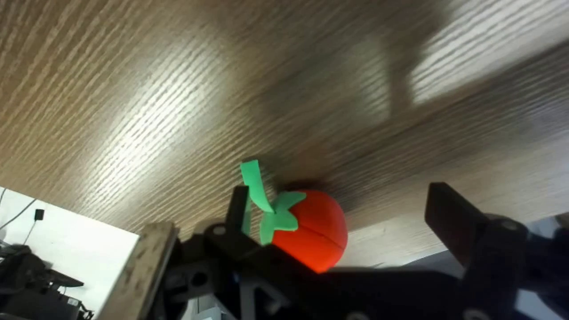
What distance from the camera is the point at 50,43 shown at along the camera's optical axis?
0.426ft

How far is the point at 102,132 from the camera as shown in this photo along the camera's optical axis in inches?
6.71

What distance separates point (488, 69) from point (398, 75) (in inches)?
1.43

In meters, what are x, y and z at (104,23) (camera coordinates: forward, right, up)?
(0.123, -0.067, 0.052)

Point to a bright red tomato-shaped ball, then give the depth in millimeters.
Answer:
(313,226), 184 millimeters

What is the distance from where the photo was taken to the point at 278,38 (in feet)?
0.413

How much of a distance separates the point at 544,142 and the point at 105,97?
0.719ft

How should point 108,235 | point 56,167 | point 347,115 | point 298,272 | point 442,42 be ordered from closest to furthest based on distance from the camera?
point 298,272 < point 442,42 < point 347,115 < point 56,167 < point 108,235

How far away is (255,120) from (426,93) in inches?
3.15

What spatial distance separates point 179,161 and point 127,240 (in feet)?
6.821

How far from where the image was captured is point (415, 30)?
0.122 m

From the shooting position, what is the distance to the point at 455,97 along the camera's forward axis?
14.7 centimetres

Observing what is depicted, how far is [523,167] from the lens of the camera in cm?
18.6

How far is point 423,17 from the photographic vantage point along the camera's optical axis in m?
0.118

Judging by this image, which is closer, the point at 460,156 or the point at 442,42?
the point at 442,42

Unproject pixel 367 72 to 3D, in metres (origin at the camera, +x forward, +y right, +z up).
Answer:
(0.138, 0.035, 0.037)

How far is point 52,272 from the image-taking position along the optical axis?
2.309 m

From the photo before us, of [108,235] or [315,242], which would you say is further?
[108,235]
